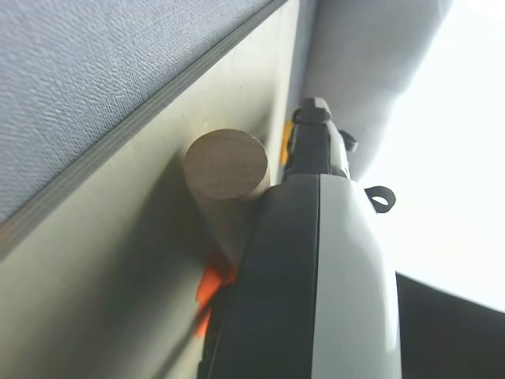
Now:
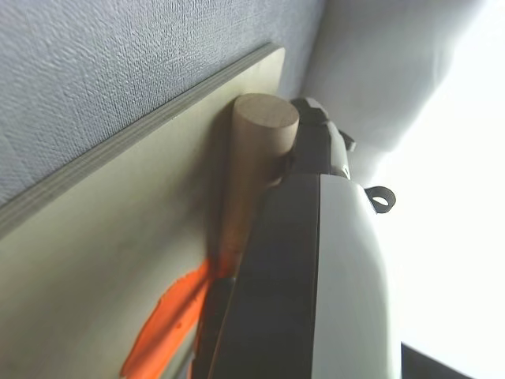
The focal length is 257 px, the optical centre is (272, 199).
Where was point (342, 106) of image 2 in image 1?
[351, 55]
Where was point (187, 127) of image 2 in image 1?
[234, 64]
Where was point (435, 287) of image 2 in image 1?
[464, 226]
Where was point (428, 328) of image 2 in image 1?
[462, 271]
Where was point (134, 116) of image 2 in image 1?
[199, 52]
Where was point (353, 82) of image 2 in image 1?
[359, 28]
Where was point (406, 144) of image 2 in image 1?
[419, 83]
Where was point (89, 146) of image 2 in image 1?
[175, 74]
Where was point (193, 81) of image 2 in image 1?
[233, 26]
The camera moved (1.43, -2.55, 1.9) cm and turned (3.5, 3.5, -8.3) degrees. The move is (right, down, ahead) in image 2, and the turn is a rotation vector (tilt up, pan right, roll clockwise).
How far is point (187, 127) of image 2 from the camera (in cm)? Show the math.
Match in image 1: (234, 64)
Lens distortion: small
With the camera's turn undone = (234, 64) rotated by (-3.5, -3.5, 8.3) degrees = (238, 77)
Shift in x = 238 − 187 = 51 px
Pixels from centre = 238 − 272 = -34 px
Depth = (focal length × move right − pixels from centre × move ahead) ÷ shift = (257 × 1.43 − (-34) × 1.9) ÷ 51 = (367.51 − (-64.6)) ÷ 51 = 432.11 ÷ 51 = 8.5 cm
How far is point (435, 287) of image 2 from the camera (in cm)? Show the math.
Match in image 1: (464, 226)
Lens distortion: small
With the camera's turn undone = (464, 226) rotated by (-3.5, -3.5, 8.3) degrees = (436, 266)
Shift in y = 266 − 287 = -21 px
Pixels from centre = 266 − 199 = 67 px
Depth = (focal length × move down − pixels from centre × move ahead) ÷ shift = (257 × (-2.55) − 67 × 1.9) ÷ (-21) = (-655.35 − 127.3) ÷ (-21) = -782.65 ÷ (-21) = 37.3 cm
